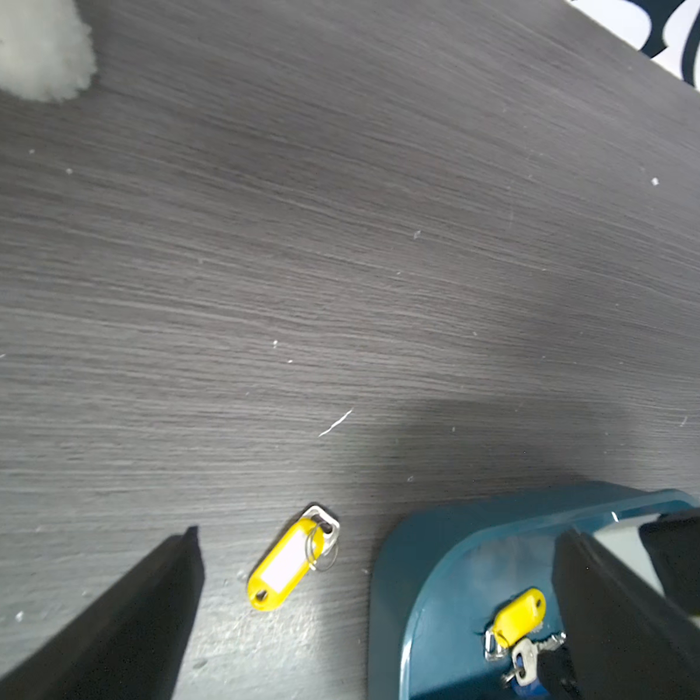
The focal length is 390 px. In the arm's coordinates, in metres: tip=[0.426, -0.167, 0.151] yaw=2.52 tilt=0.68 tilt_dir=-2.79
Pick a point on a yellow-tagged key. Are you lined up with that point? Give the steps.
Yellow-tagged key: at (518, 618)
Spot straight below the gripper: (268, 455)
Gap right in the image ≈ 0.166 m
Gap up in the image ≈ -0.113 m
Image right, in the arm's axes = (cos(yaw), sin(yaw)) = (cos(2.52), sin(2.52)) = (-0.813, 0.582)
Image up, in the arm's axes = (-sin(yaw), cos(yaw)) = (-0.582, -0.813)
Move = gap right × image right + gap up × image up = 0.166 × (-0.813, 0.582) + (-0.113) × (-0.582, -0.813) = (-0.069, 0.188) m
New position = tip + move = (0.426, -0.167) + (-0.069, 0.188) = (0.357, 0.021) m
Distance to move = √((-0.069)² + 0.188²) = 0.200 m
Lined up (within 0.02 m)? 0.200 ≥ 0.02, so no
